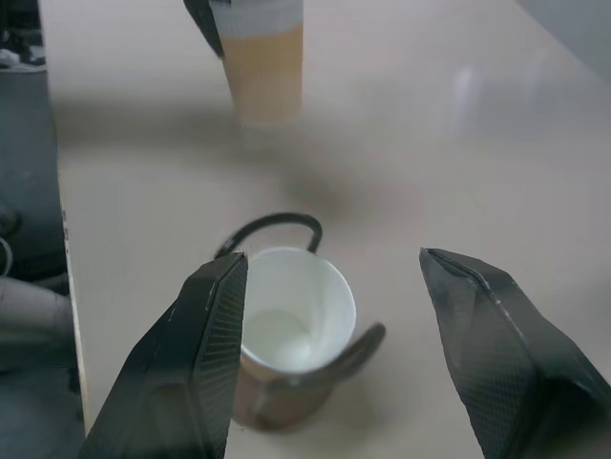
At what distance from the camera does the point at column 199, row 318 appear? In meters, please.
~0.068 m
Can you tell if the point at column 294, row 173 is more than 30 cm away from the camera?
yep
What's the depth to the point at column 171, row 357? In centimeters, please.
~6.2 cm
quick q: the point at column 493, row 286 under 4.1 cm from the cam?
nope
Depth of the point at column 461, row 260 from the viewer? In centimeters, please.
~8.8 cm
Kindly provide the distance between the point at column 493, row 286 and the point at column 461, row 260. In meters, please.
~0.016 m
